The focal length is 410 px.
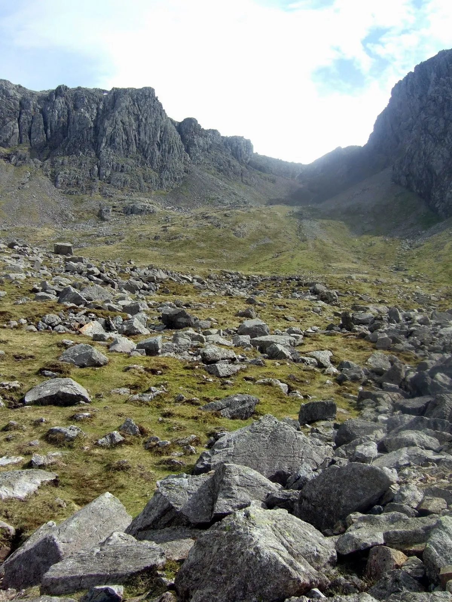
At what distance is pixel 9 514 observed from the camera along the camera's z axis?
32.3 feet

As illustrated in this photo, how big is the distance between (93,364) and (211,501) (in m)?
13.9

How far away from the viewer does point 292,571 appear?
6031 mm

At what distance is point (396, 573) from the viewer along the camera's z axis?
20.1 feet

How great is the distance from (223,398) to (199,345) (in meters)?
8.87

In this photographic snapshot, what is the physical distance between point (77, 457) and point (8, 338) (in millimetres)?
12672

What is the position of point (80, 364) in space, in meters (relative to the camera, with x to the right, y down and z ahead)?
(-7.47, 3.25, 21.05)

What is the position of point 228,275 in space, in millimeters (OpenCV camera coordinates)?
(433, -4428, 72688)

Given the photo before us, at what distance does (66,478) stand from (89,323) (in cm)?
1687

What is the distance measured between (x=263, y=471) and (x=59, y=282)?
31.6m

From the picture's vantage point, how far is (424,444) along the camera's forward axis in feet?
45.0

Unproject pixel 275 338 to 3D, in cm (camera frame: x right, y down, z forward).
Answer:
(383, 285, 3158)

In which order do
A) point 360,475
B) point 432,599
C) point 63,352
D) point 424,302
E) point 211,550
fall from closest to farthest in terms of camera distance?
point 432,599, point 211,550, point 360,475, point 63,352, point 424,302

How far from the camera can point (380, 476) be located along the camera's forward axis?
9.12 meters

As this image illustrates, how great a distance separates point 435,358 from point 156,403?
19.9 metres

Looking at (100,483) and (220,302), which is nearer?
(100,483)

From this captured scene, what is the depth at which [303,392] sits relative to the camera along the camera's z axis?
23109 millimetres

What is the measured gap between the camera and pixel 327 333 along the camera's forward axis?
38.2 metres

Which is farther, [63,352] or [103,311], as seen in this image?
[103,311]

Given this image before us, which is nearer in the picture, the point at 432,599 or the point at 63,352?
the point at 432,599

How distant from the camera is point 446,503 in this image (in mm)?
8516

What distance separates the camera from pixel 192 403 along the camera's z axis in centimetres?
1900

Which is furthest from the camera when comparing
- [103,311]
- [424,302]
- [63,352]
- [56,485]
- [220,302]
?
[424,302]
